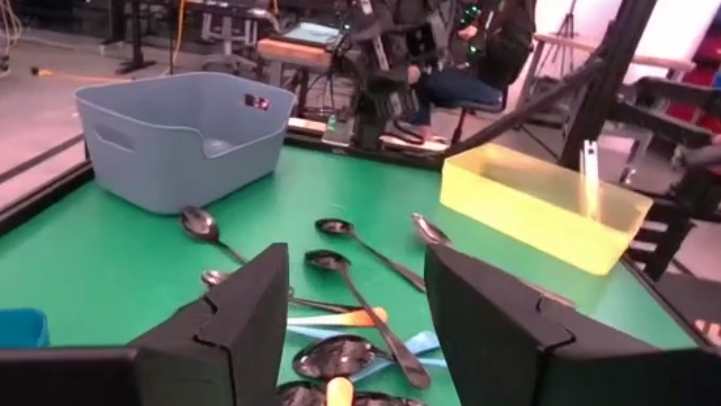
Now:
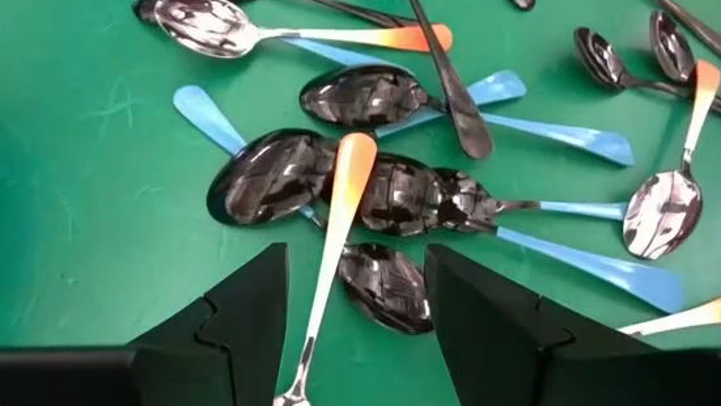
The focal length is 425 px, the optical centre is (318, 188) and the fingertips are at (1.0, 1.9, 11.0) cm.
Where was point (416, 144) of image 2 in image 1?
[377, 385]
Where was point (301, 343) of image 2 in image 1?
out of view
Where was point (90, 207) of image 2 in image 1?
out of view
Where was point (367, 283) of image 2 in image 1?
out of view
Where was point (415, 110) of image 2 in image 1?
[372, 361]
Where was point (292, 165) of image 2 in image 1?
out of view
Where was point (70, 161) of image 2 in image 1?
out of view
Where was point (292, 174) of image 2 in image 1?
out of view
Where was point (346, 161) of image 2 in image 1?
[332, 398]
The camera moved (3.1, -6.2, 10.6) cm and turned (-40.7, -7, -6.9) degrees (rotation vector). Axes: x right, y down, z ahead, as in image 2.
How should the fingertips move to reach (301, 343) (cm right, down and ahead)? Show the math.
Same point in image 1: out of view, so can't triangulate
Depth by eye ≈ 18.5 cm
Right of the camera = (x - centre x) · depth / focal length = (301 - 318) · 18.5 / 425 = -0.7 cm
Down from the camera = (y - centre y) · depth / focal length = (343 - 188) · 18.5 / 425 = 6.7 cm
Offset = (right, down, depth) - fingertips = (-0.7, 6.7, 18.5) - (1.0, 1.9, 11.0) = (-1.7, 4.8, 7.5) cm
If I closed now, would that point be between the fingertips? no
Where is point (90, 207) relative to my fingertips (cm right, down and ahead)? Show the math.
Same point in image 1: out of view, so can't triangulate
Depth by eye ≈ 19.5 cm
Right of the camera = (x - centre x) · depth / focal length = (90 - 318) · 19.5 / 425 = -10.5 cm
Down from the camera = (y - centre y) · depth / focal length = (207 - 188) · 19.5 / 425 = 0.9 cm
Offset = (right, down, depth) - fingertips = (-10.5, 0.9, 19.5) - (1.0, 1.9, 11.0) = (-11.5, -1.0, 8.5) cm
If I closed now, would that point be between the fingertips? no
